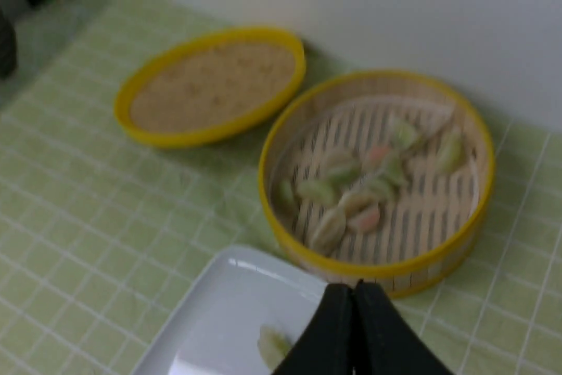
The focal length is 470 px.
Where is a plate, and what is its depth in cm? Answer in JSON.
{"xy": [276, 37], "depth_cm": 70.4}
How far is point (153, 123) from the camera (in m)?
0.654
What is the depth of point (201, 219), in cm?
60.2
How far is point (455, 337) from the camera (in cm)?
48.3
